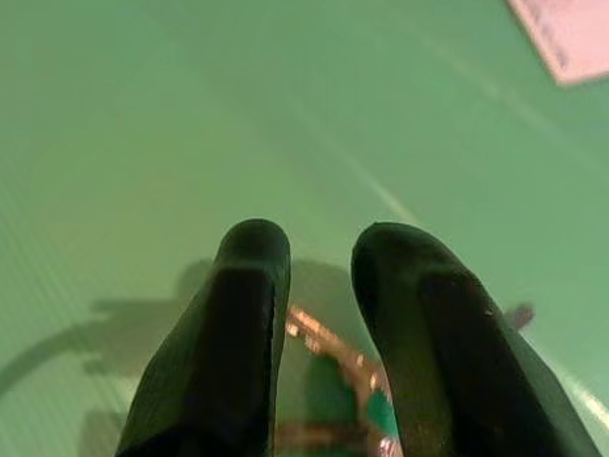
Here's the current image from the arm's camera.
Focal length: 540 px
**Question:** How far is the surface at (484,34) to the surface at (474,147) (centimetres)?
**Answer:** About 5.7 centimetres.

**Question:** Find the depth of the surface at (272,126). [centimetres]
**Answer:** About 19.7 centimetres.

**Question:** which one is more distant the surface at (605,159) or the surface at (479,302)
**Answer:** The surface at (605,159).

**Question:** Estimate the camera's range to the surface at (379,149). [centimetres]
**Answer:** About 19.0 centimetres.

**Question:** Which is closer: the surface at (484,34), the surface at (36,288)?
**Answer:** The surface at (36,288).

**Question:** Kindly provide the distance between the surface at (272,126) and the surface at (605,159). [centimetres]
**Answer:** About 11.9 centimetres.

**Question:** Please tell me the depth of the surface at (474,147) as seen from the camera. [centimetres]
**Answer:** About 19.0 centimetres.

